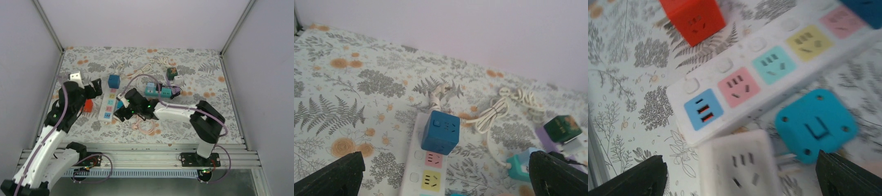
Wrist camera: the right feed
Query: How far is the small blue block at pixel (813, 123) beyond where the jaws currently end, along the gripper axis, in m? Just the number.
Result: 0.071
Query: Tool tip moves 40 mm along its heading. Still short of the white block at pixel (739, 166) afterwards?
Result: no
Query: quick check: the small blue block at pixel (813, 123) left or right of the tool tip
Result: right
